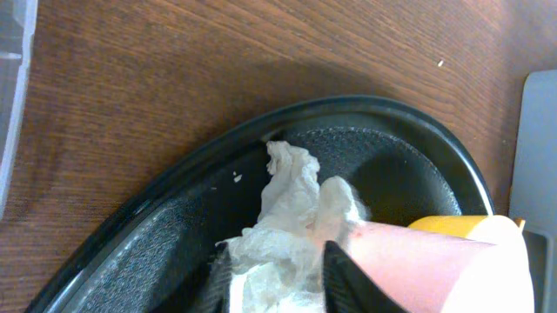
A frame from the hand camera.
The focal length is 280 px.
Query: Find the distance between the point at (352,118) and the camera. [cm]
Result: 16.9cm
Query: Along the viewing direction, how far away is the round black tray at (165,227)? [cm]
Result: 12.2cm
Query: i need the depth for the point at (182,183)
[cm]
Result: 12.0cm
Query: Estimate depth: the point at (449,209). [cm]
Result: 23.7cm
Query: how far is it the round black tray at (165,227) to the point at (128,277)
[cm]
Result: 2.4cm
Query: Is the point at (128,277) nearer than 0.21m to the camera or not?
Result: Yes
